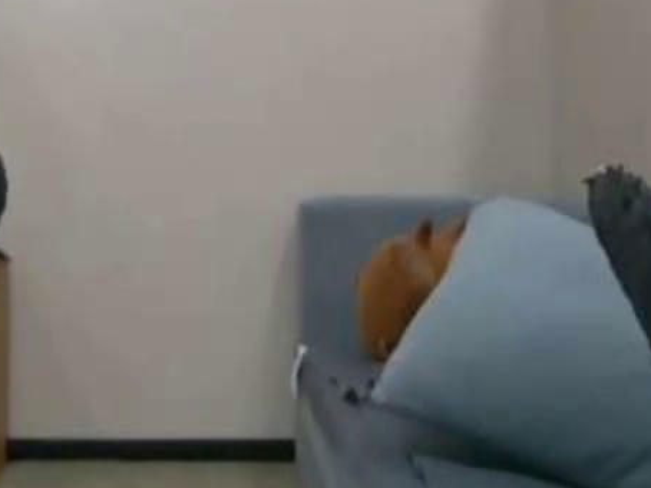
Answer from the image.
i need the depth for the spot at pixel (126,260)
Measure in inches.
About 78.4 inches
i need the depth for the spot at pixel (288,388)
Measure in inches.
About 81.9 inches
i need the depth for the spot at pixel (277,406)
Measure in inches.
About 81.7 inches
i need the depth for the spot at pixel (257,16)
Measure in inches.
About 80.1 inches
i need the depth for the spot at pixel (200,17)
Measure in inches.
About 78.9 inches
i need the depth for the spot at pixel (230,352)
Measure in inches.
About 80.7 inches
